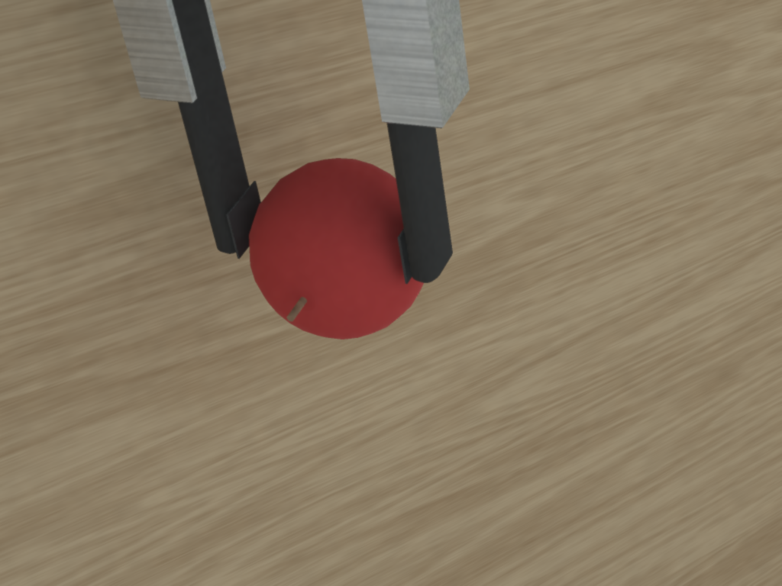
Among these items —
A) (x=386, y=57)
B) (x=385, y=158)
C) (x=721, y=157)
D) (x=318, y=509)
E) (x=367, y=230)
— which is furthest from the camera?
(x=721, y=157)

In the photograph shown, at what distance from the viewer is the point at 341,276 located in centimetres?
44.7

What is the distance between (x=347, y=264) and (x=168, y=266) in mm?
99

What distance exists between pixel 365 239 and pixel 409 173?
0.112 ft

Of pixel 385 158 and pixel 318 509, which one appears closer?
pixel 385 158

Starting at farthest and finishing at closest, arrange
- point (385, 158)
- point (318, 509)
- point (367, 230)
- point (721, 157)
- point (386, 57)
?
point (721, 157), point (318, 509), point (385, 158), point (367, 230), point (386, 57)

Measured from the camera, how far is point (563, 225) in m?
0.65

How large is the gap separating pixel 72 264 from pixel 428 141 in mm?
146

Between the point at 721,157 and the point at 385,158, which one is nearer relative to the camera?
the point at 385,158

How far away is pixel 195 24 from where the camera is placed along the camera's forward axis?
0.43 meters

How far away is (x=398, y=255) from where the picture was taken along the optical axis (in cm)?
45.2

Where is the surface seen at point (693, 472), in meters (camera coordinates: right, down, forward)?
(0.181, 0.108, 0.814)

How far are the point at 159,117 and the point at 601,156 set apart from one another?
0.797 ft

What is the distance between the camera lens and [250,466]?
1.914ft

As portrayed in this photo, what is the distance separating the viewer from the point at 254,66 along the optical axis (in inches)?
19.79

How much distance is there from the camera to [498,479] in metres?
0.70

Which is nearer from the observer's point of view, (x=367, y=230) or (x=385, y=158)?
(x=367, y=230)

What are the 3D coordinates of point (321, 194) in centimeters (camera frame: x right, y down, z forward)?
(-2.3, -3.2, 44.9)

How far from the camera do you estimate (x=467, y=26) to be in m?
0.56

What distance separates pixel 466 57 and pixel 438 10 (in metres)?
0.18

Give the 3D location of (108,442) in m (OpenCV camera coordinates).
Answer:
(-0.110, 0.058, 0.530)

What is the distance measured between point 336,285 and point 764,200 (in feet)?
1.23

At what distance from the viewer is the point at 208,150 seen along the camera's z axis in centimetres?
45.2
